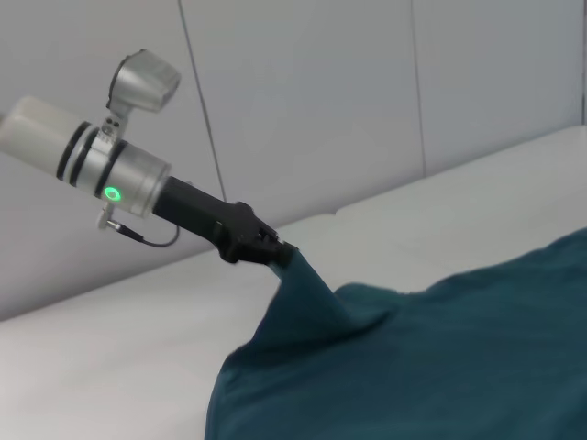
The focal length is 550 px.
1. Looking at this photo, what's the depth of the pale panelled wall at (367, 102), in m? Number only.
0.939
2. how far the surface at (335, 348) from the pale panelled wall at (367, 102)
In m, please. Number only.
0.520
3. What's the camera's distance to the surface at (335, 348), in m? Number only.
0.542
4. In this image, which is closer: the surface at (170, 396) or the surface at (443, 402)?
surface at (443, 402)
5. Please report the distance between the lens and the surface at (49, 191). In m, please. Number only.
0.755
